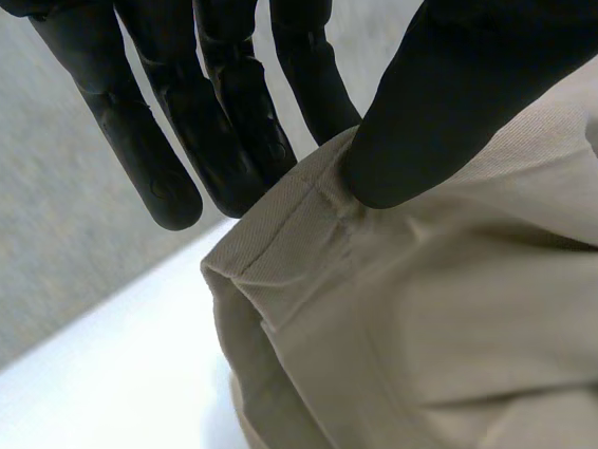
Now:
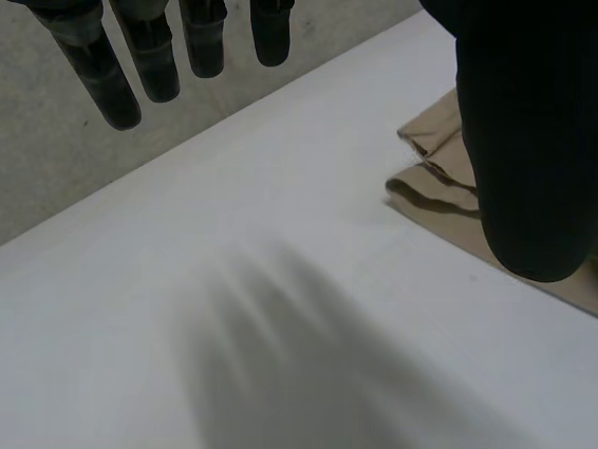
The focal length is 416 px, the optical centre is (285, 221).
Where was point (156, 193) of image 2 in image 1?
[169, 309]
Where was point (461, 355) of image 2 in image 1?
out of view
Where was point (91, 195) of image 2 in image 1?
[95, 309]
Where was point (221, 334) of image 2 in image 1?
out of view
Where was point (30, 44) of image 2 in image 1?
[28, 159]
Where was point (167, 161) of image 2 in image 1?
[176, 265]
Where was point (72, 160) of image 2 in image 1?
[74, 273]
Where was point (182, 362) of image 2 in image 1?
out of view
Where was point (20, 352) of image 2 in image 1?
out of view
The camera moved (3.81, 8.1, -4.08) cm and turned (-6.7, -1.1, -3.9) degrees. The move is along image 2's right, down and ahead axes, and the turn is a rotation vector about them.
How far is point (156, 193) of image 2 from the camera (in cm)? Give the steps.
Match in image 1: (169, 309)
Lens distortion: small
With the camera's turn undone = (169, 309) rotated by (6.7, 1.1, 3.9) degrees = (175, 251)
Disparity in y = 251 − 193 = 58 px
Pixels from centre = 251 − 221 = 30 px
Depth = (focal length × move down − pixels from centre × move ahead) / disparity = (416 × 8.1 − 30 × (-4.08)) / 58 = (3369.6 − (-122.4)) / 58 = 3492 / 58 = 60.2 cm
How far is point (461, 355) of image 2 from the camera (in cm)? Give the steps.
Match in image 1: out of view, so can't triangulate
Depth ≈ 28.5 cm
